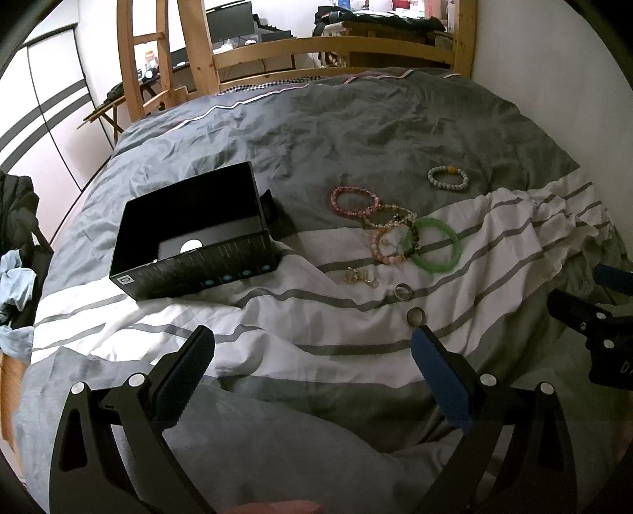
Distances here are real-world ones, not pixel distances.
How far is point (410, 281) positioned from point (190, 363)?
0.776ft

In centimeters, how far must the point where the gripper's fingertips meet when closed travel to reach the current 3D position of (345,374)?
7.2

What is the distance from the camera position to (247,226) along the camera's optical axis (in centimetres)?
29.7

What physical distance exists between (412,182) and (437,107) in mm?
371

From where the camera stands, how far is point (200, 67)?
63.9 cm

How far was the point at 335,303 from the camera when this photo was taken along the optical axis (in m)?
0.233

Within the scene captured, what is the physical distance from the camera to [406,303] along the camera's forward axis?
246 millimetres

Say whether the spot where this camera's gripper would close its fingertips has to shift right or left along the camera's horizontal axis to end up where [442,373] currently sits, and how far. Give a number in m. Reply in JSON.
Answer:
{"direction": "right", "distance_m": 0.047}

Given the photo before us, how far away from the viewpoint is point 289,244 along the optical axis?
0.915 ft

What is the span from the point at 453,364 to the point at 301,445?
0.099 m

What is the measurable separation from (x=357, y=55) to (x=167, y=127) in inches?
31.37

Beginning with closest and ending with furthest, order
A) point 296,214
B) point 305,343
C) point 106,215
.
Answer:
1. point 305,343
2. point 296,214
3. point 106,215

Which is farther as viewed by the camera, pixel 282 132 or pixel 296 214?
pixel 282 132

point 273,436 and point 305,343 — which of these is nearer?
point 273,436

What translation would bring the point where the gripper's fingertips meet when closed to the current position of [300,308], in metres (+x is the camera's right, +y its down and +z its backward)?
(-0.012, 0.007, -0.092)

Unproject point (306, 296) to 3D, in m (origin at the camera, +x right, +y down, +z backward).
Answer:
(-0.008, 0.032, -0.229)

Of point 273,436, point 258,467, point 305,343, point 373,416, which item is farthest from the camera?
point 305,343

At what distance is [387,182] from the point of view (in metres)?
0.335

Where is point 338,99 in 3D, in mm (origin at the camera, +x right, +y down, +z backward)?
(59, -398, -497)

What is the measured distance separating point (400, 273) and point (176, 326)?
0.243 meters

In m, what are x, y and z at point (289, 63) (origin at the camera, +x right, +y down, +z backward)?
(-0.196, -1.571, -1.443)

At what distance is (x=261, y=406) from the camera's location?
14.2 centimetres

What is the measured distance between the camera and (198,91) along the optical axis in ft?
2.377

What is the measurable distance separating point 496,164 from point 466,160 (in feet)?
0.256

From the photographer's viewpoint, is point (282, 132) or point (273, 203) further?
point (282, 132)

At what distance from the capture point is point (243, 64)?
4.834 ft

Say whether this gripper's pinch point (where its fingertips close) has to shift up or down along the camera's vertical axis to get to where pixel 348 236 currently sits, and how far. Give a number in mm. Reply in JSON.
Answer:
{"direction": "up", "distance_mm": 67}
